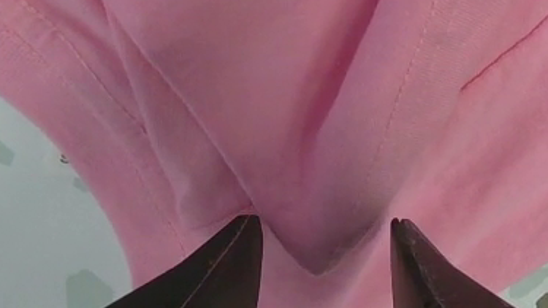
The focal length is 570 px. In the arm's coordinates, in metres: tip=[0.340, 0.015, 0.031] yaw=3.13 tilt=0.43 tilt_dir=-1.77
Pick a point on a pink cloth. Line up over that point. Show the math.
Pink cloth: pixel (478, 12)
Where the gripper would land: (323, 214)
Gap right in the image ~ 0.037 m
Gap up in the image ~ 0.054 m
Image right, in the arm's axes = (cos(yaw), sin(yaw)) = (cos(3.13), sin(3.13)) = (-1.000, 0.012)
Image up, in the arm's axes = (-sin(yaw), cos(yaw)) = (-0.012, -1.000)
Move = gap right * image right + gap up * image up = 0.037 * (-1.000, 0.012) + 0.054 * (-0.012, -1.000) = (-0.038, -0.054) m
New position = tip + move = (0.340, 0.015) + (-0.038, -0.054) = (0.302, -0.039) m
Length of the move = sqrt((-0.038)**2 + (-0.054)**2) = 0.066 m
Lined up already (within 0.02 m)? 0.066 >= 0.02, so no
